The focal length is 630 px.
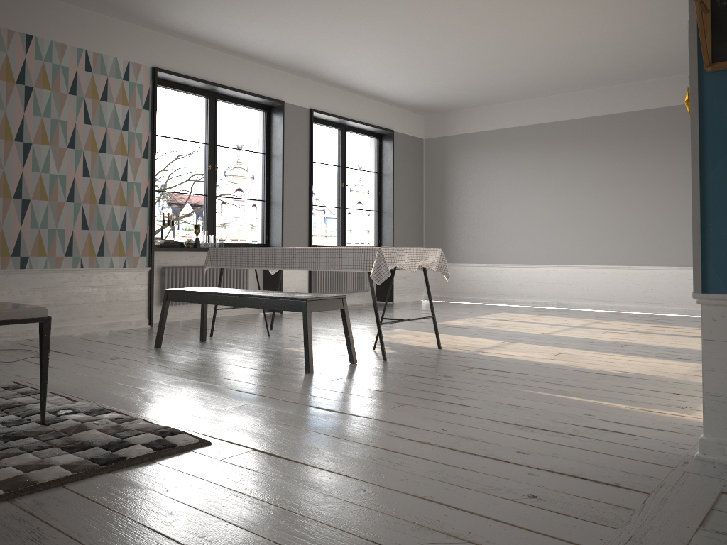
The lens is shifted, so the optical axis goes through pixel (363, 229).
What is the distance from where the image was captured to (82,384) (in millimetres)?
3525

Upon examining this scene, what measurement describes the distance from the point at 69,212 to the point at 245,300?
2.39m

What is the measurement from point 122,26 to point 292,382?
4.28 m

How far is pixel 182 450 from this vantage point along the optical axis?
2316 millimetres

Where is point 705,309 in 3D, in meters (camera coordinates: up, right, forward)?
(-0.29, 1.24, 2.28)

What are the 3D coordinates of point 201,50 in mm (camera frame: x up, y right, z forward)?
(1953, -1763, 6856)

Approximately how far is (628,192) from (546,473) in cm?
688

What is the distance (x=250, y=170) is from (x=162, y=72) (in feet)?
138

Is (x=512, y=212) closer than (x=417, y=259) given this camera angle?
No

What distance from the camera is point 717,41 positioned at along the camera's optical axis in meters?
2.28

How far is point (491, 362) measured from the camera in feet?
14.0

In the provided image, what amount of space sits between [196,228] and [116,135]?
1.31 metres

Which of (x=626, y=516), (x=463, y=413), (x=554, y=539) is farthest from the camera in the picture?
(x=463, y=413)

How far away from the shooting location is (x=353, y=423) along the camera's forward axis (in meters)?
2.73

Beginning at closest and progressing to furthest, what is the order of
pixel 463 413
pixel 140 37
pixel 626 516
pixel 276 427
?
pixel 626 516 → pixel 276 427 → pixel 463 413 → pixel 140 37

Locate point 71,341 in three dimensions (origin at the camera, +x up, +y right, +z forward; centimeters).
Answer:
(-93, -242, 521)

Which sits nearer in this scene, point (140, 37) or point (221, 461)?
point (221, 461)

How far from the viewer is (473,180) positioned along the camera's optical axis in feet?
31.7

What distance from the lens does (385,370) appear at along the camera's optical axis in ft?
13.1

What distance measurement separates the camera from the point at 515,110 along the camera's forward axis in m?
9.28

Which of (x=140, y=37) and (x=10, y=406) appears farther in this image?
(x=140, y=37)

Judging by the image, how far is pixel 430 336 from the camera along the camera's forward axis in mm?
5603

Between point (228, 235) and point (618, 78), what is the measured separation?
40.3 metres
